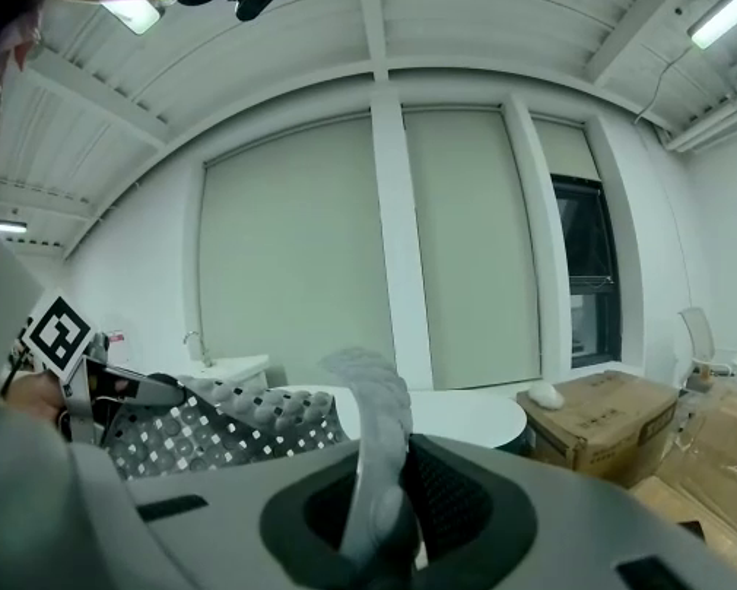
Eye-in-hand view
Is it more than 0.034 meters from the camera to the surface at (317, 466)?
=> yes
